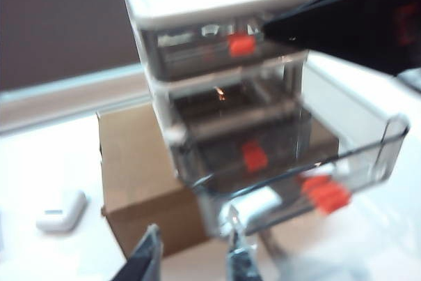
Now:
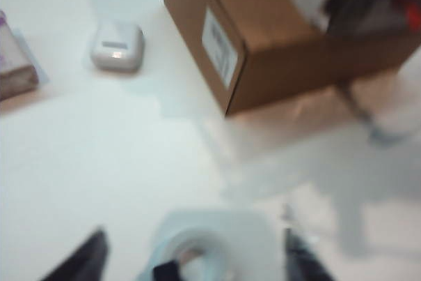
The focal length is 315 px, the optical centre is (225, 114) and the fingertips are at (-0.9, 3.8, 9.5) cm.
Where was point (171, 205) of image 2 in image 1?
out of view
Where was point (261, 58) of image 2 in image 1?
[123, 216]
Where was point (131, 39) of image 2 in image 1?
[69, 205]
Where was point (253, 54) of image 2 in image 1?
[110, 215]
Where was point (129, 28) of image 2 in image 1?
[71, 195]
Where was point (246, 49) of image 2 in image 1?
[106, 211]
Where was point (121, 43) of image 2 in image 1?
[58, 210]
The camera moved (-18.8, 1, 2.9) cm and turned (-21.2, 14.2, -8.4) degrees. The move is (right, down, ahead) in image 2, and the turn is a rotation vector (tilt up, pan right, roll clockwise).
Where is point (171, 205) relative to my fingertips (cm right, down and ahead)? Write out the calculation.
Same point in image 1: out of view, so can't triangulate
Estimated depth ≈ 23.5 cm
Right of the camera = (x - centre x) * depth / focal length = (171 - 225) * 23.5 / 315 = -4.0 cm
Down from the camera = (y - centre y) * depth / focal length = (205 - 114) * 23.5 / 315 = 6.8 cm
Offset = (right, down, depth) - fingertips = (-4.0, 6.8, 23.5) - (-0.9, 3.8, 9.5) = (-3.1, 3.0, 14.0) cm
Between the fingers? no
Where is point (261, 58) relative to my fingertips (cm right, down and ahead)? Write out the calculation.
Same point in image 1: (123, 216)
Lens distortion: small
Corrected for the turn = (123, 216) rotated by (21.2, -14.2, 8.4) degrees = (27, 78)
Shift in x = 27 - 261 = -234 px
Pixels from centre = 27 - 225 = -198 px
Depth = (focal length * move right - pixels from centre * move ahead) / shift = (315 * (-18.8) - (-198) * 2.9) / (-234) = (-5922 - (-574.2)) / (-234) = -5347.8 / (-234) = 22.9 cm
Right of the camera = (x - centre x) * depth / focal length = (261 - 225) * 22.9 / 315 = 2.6 cm
Down from the camera = (y - centre y) * depth / focal length = (58 - 114) * 22.9 / 315 = -4.1 cm
Offset = (right, down, depth) - fingertips = (2.6, -4.1, 22.9) - (-0.9, 3.8, 9.5) = (3.5, -7.9, 13.4) cm
Between the fingers? no
